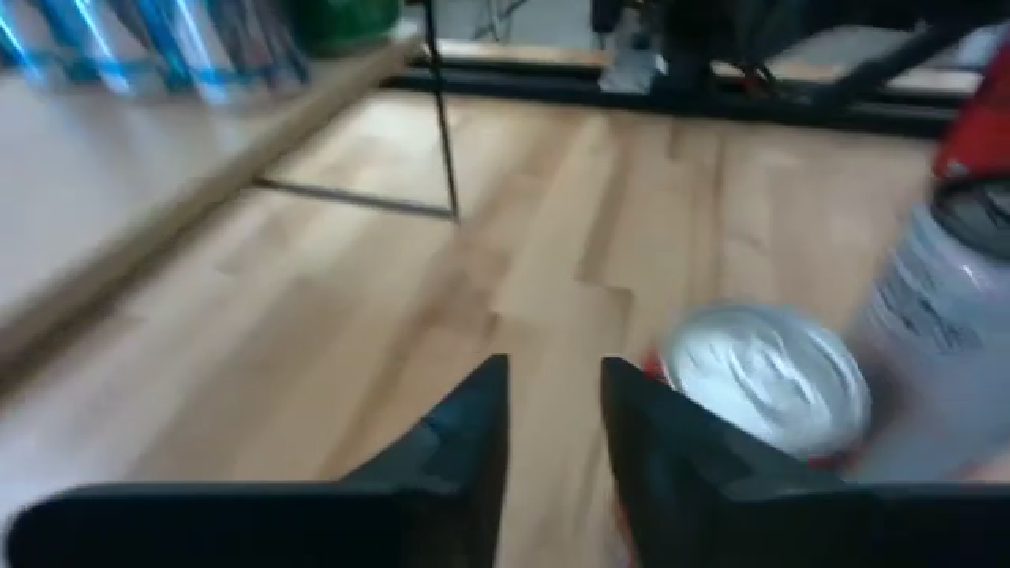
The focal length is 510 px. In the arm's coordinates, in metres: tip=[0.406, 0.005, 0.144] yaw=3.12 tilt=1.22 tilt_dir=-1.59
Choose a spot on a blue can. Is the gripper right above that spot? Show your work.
Blue can: at (37, 33)
Spot straight below the gripper: below the image
Error right in the image ≈ -0.241 m
Error up in the image ≈ 0.198 m
Image right, in the arm's axes = (cos(yaw), sin(yaw)) = (cos(3.12), sin(3.12)) = (-1.000, 0.022)
Image up, in the arm's axes = (-sin(yaw), cos(yaw)) = (-0.022, -1.000)
Move = error right × image right + error up × image up = -0.241 × (-1.000, 0.022) + 0.198 × (-0.022, -1.000) = (0.237, -0.203) m
Goal = tip + move = (0.406, 0.005) + (0.237, -0.203) = (0.643, -0.198) m
Length of the move = √(0.237² + (-0.203)²) = 0.312 m
Lined up (within 0.02 m)? 0.312 ≥ 0.02, so no
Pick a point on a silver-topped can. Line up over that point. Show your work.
Silver-topped can: at (751, 357)
Spot straight below the gripper: below the image
Error right in the image ≈ 0.057 m
Error up in the image ≈ 0.026 m
Image right, in the arm's axes = (cos(yaw), sin(yaw)) = (cos(3.12), sin(3.12)) = (-1.000, 0.022)
Image up, in the arm's axes = (-sin(yaw), cos(yaw)) = (-0.022, -1.000)
Move = error right × image right + error up × image up = 0.057 × (-1.000, 0.022) + 0.026 × (-0.022, -1.000) = (-0.058, -0.025) m
Goal = tip + move = (0.406, 0.005) + (-0.058, -0.025) = (0.348, -0.020) m
Length of the move = √((-0.058)² + (-0.025)²) = 0.063 m
Lined up to begin with (within 0.02 m)? 0.063 ≥ 0.02, so no
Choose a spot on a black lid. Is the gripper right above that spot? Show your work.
Black lid: at (969, 198)
Spot straight below the gripper: below the image
Error right in the image ≈ 0.120 m
Error up in the image ≈ 0.055 m
Image right, in the arm's axes = (cos(yaw), sin(yaw)) = (cos(3.12), sin(3.12)) = (-1.000, 0.022)
Image up, in the arm's axes = (-sin(yaw), cos(yaw)) = (-0.022, -1.000)
Move = error right × image right + error up × image up = 0.120 × (-1.000, 0.022) + 0.055 × (-0.022, -1.000) = (-0.121, -0.052) m
Goal = tip + move = (0.406, 0.005) + (-0.121, -0.052) = (0.285, -0.047) m
Length of the move = √((-0.121)² + (-0.052)²) = 0.132 m
Lined up (within 0.02 m)? 0.132 ≥ 0.02, so no
